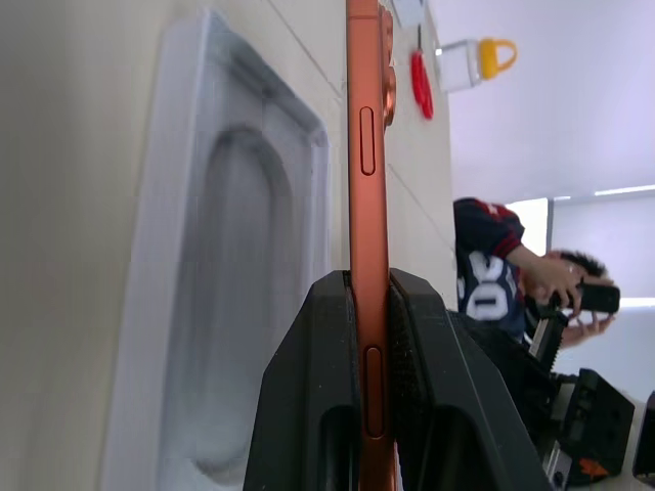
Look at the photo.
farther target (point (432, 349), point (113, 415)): point (113, 415)
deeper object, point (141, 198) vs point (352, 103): point (141, 198)
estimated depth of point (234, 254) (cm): 17.8
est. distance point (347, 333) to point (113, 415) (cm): 9.7
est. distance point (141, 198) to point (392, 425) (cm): 11.2
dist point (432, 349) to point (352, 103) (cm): 5.9
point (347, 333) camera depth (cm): 6.7
